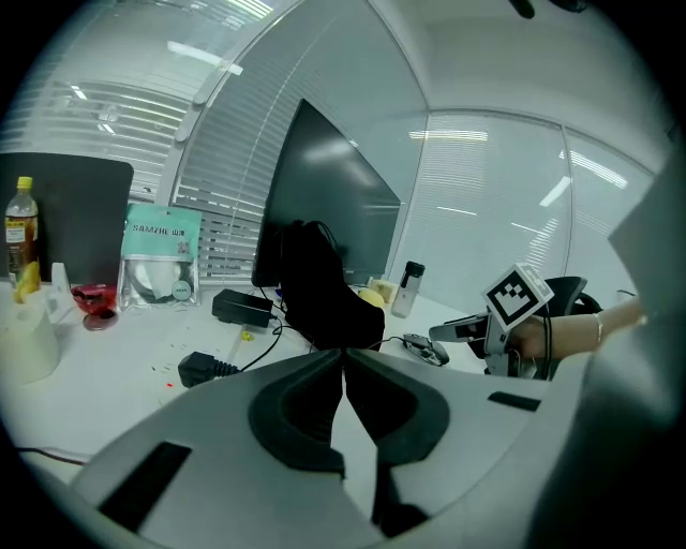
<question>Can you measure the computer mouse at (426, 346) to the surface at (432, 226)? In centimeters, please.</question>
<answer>101.8</answer>
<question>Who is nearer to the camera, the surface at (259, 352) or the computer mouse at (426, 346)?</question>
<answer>surface at (259, 352)</answer>
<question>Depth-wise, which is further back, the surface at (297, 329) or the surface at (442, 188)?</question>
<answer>surface at (442, 188)</answer>
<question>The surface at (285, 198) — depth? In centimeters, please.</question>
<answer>27.7</answer>
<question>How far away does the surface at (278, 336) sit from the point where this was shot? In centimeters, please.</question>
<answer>27.1</answer>
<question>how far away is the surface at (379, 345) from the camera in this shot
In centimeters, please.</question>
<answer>31.3</answer>
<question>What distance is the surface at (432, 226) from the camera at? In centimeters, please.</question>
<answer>106.6</answer>
